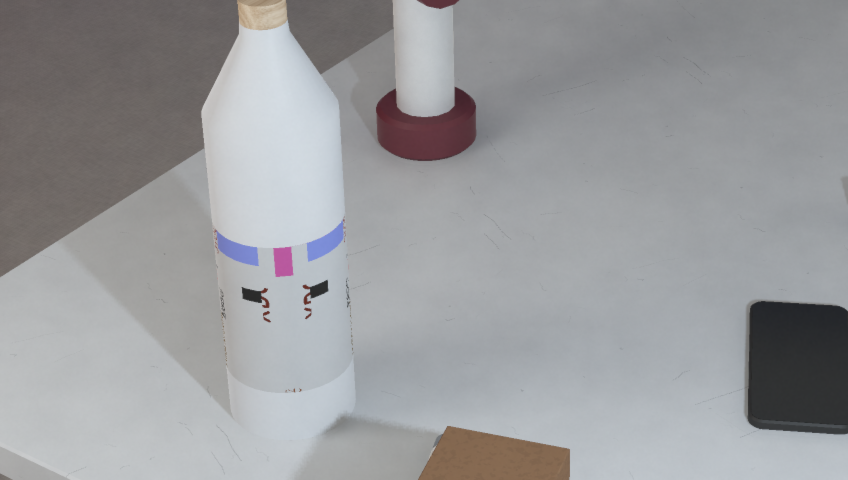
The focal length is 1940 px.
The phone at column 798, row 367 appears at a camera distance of 1.4 m.
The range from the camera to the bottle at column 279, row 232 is 1.2 m.
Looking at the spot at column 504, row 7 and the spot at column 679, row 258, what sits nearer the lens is the spot at column 679, row 258.
